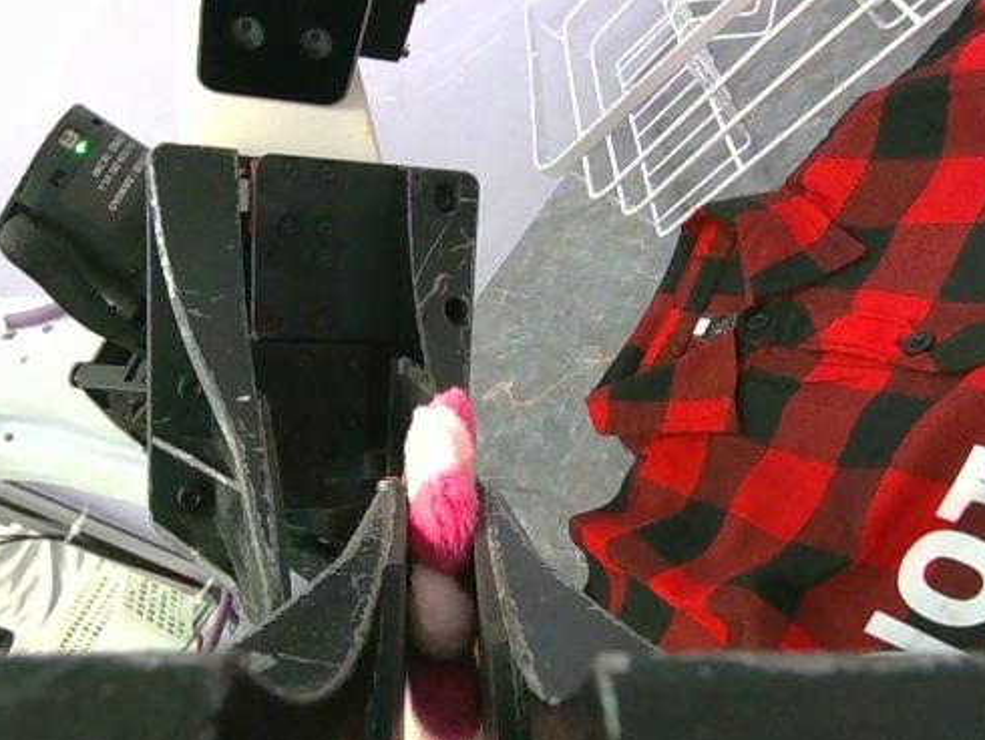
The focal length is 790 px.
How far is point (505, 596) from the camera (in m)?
0.093
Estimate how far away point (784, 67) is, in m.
0.511
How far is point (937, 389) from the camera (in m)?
0.312
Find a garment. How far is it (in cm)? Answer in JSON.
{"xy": [851, 397], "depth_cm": 34.4}
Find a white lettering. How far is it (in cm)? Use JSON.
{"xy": [945, 543], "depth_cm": 28.5}
